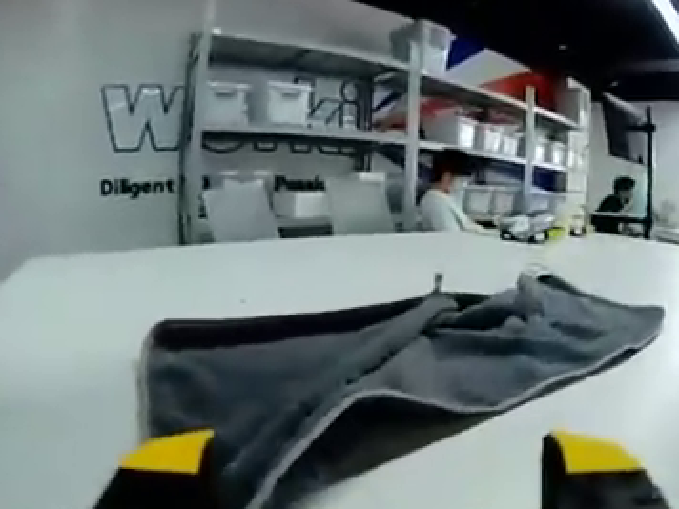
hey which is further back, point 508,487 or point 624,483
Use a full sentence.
Of the two, point 508,487 and point 624,483, the farther is point 508,487.
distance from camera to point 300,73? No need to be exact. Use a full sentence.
The range from the camera to point 300,73 is 288 centimetres.
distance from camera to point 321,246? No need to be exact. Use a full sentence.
The depth of point 321,246 is 112 centimetres.
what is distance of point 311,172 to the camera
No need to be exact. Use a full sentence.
In this image, the depth of point 311,172 is roughly 311 centimetres.
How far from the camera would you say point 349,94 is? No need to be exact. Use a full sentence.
Point 349,94 has a depth from the camera of 316 centimetres.
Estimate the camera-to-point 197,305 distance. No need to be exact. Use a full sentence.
The depth of point 197,305 is 58 centimetres.
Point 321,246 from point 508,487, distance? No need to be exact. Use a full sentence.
As the crow flies, point 321,246 to point 508,487 is 95 centimetres.
